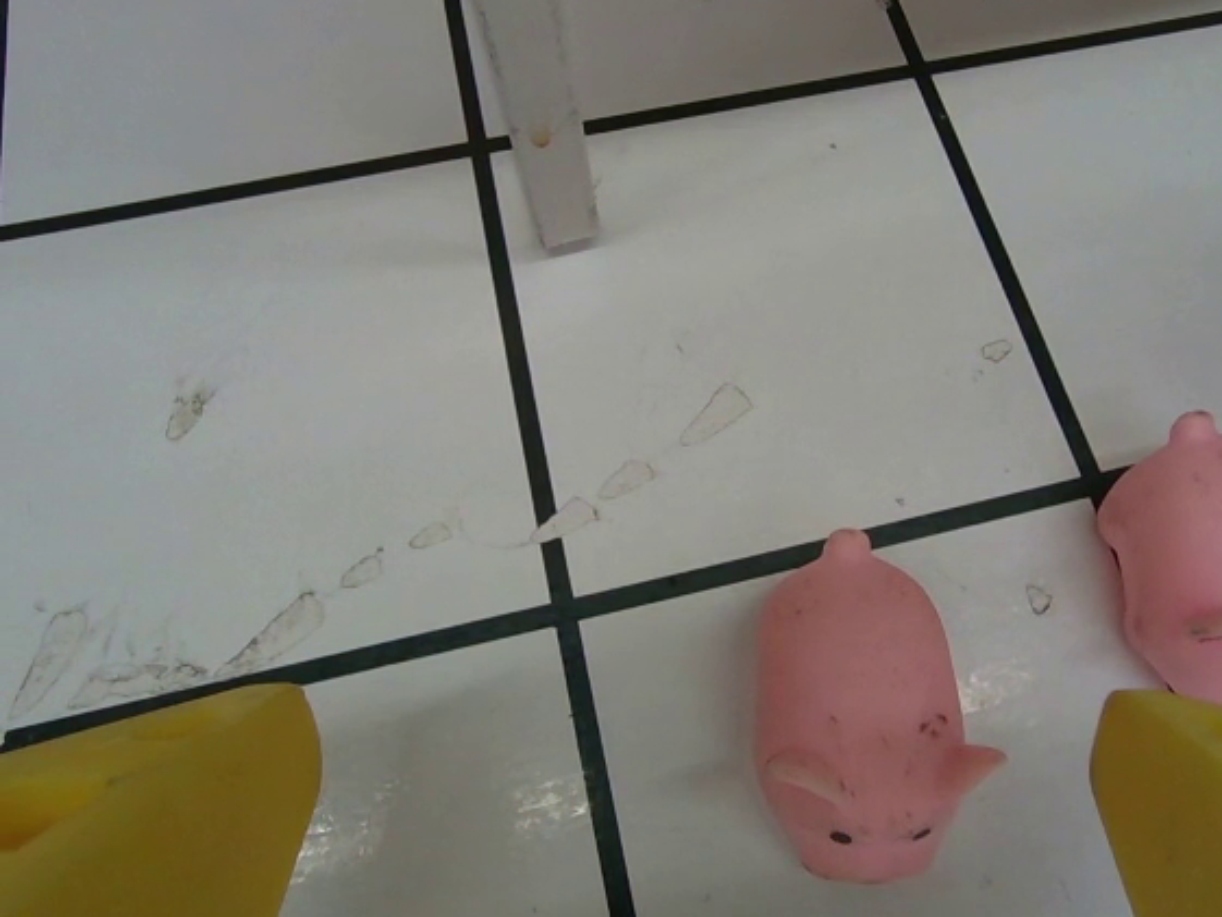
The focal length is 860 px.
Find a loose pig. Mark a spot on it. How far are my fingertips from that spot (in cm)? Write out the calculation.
Where the fingertips would meet: at (705, 730), depth ≈ 9.4 cm
Loose pig: at (861, 728), depth ≈ 11.9 cm
Ahead = object depth − fingertip depth = 11.9 − 9.4 = 2.5 cm
Right of the fingertips ≈ 2.2 cm
Down from the fingertips ≈ 0.9 cm
Distance = √(ahead² + right² + down²) = √(2.5² + 2.2² + 0.9²) = 3.4 cm
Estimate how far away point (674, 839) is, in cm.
13.7
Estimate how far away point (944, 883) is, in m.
0.135
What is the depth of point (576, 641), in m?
0.148
